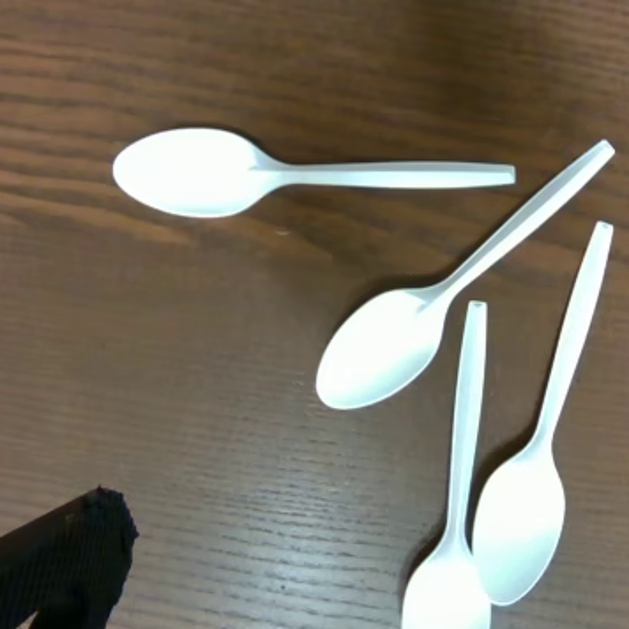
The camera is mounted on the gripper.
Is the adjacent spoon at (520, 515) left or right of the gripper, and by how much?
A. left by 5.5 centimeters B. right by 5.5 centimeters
B

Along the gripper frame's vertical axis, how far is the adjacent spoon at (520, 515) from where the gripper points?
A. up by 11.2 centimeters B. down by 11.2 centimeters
B

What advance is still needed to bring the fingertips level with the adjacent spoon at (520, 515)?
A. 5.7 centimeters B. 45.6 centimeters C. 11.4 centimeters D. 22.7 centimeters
C

